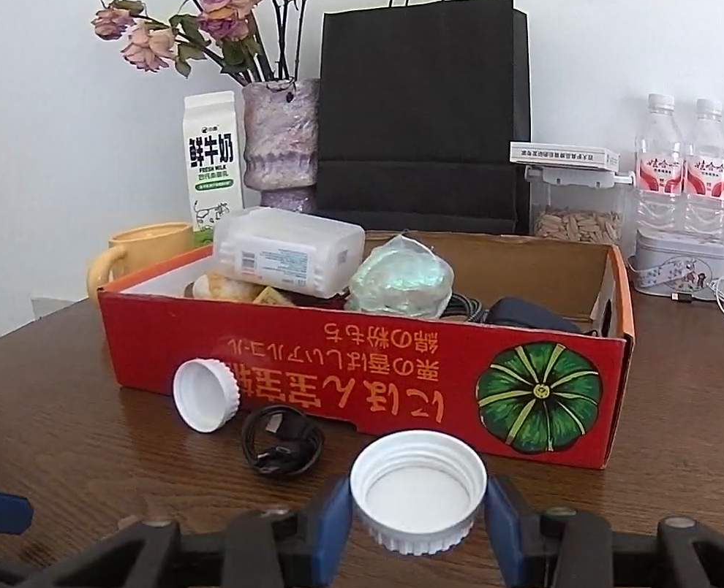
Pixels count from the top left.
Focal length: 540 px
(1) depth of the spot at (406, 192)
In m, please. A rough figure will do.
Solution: Approximately 0.64m.
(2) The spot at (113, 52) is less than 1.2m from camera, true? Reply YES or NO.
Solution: YES
